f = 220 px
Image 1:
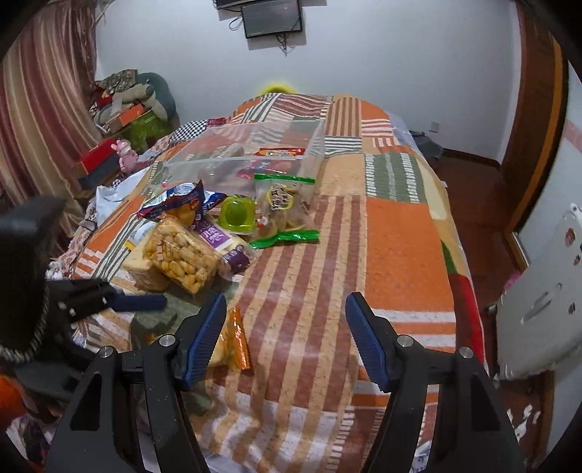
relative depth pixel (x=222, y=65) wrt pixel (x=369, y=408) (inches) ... 44.3
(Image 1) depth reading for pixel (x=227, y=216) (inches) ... 10.6
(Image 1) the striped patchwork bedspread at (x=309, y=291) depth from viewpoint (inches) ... 8.4
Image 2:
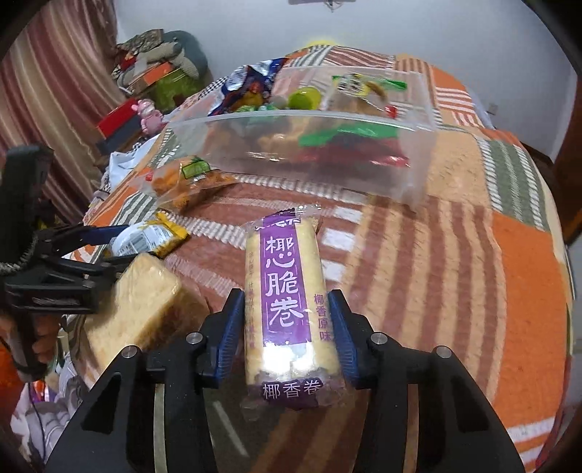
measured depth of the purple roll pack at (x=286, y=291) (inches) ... 4.1
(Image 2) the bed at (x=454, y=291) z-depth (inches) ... 4.4
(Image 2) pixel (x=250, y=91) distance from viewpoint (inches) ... 7.8
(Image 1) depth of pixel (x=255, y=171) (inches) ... 12.0
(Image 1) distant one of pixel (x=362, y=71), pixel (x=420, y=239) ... pixel (x=362, y=71)
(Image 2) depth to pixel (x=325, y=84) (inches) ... 9.2
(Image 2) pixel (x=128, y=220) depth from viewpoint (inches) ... 8.7
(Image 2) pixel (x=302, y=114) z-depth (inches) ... 5.3
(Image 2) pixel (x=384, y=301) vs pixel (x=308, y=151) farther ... pixel (x=308, y=151)
